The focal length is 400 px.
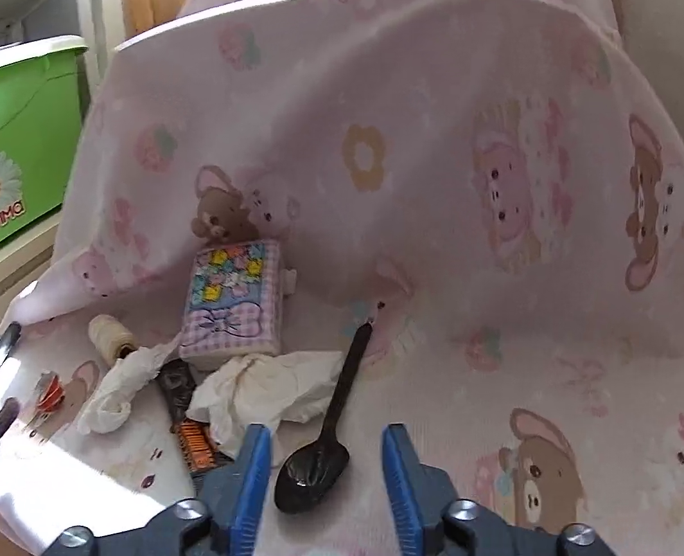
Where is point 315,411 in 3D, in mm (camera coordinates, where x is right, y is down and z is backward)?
(-12, 61, -174)

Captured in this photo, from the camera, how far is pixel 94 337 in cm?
21.7

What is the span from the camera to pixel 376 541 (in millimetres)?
120

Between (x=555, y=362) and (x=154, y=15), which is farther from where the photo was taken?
(x=154, y=15)

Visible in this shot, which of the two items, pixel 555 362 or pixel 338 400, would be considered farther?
pixel 555 362

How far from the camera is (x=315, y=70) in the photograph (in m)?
0.184

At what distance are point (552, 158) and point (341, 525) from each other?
0.646 ft

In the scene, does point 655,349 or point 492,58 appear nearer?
point 492,58

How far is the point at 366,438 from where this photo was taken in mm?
163

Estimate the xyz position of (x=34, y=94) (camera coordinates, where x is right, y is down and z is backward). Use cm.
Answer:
(-43.3, -28.7, -39.5)

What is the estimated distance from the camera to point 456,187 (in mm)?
197

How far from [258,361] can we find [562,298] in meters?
0.171

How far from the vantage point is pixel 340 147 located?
0.208m

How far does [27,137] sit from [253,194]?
47.3 centimetres

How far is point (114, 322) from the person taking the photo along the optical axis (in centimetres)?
22.1

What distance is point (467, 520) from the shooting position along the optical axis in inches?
2.52

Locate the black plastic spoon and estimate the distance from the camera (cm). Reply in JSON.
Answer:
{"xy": [310, 473], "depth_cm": 14.0}

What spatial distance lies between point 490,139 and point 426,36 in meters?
0.060
